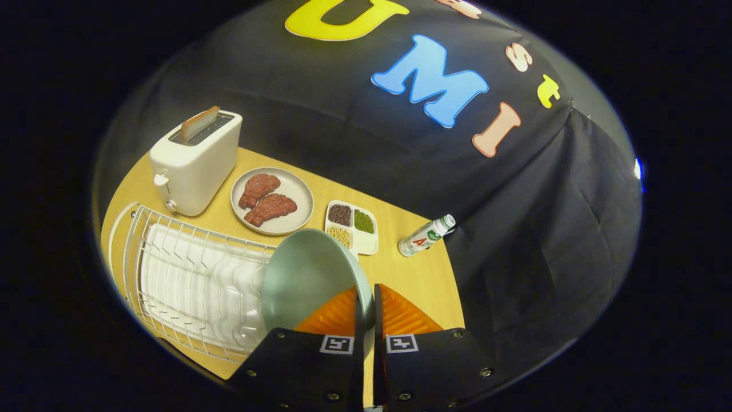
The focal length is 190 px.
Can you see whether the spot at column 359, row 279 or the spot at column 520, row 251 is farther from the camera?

spot at column 520, row 251

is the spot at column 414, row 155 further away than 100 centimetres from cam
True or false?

false

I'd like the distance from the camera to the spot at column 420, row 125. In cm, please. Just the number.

54.9

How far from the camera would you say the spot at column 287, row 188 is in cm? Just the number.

45.3

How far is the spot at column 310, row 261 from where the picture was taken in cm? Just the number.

21.3

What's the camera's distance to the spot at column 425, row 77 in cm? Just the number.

39.6

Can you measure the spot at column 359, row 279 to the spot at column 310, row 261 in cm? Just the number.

11.2

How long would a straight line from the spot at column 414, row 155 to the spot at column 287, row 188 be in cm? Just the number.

46.2

